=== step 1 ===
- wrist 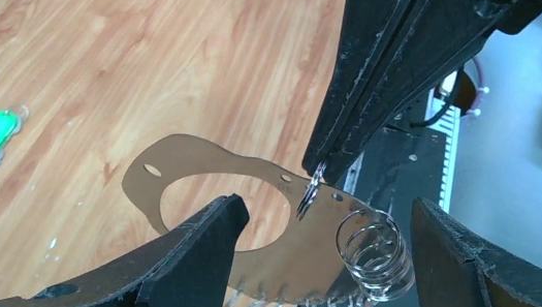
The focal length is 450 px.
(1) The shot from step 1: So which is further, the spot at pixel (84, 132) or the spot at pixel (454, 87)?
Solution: the spot at pixel (454, 87)
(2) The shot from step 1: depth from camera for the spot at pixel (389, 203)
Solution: 46.1 centimetres
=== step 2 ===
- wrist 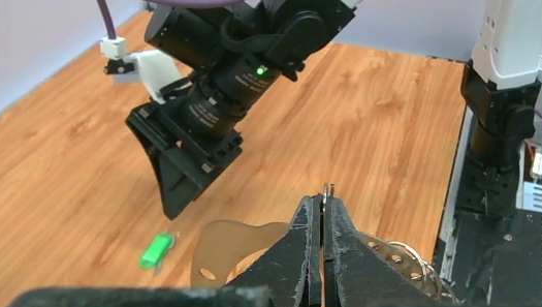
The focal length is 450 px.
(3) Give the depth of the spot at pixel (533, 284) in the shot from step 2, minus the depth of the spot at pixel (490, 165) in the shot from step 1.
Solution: -7.1 centimetres
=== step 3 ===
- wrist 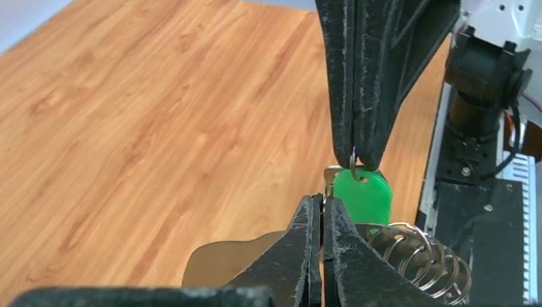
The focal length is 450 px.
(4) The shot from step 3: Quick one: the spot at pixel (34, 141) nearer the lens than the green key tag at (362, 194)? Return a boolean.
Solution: false
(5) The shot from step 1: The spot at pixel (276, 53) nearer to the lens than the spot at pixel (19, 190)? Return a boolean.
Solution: false
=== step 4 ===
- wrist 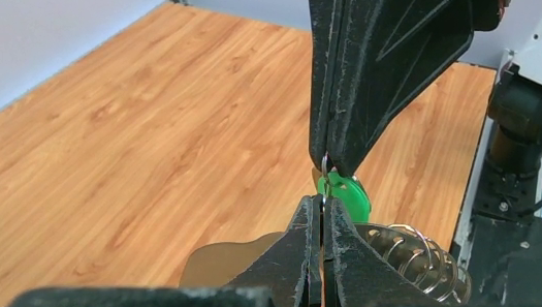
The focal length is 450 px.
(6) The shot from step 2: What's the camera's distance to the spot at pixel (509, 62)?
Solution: 43.9 centimetres
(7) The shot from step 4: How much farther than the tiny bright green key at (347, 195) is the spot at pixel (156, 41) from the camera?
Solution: 73.9 centimetres
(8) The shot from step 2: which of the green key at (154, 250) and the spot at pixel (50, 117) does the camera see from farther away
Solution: the spot at pixel (50, 117)
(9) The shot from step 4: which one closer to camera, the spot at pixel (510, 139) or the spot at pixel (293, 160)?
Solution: the spot at pixel (510, 139)
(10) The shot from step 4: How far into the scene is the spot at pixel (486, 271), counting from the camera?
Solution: 46.1 centimetres
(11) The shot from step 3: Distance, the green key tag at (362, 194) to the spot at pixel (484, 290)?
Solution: 35.4 centimetres
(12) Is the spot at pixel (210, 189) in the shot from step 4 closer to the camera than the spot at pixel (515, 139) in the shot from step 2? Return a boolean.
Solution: false
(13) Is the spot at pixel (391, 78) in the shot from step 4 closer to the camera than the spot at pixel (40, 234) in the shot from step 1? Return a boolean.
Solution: true
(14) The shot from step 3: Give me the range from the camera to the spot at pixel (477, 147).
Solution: 54.2 centimetres
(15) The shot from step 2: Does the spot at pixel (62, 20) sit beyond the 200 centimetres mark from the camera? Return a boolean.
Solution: false
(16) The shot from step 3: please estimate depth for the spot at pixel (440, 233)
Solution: 47.6 centimetres
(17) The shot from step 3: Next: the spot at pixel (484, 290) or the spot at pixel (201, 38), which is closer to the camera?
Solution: the spot at pixel (484, 290)
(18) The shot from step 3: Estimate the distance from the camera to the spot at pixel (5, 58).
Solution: 78.3 centimetres
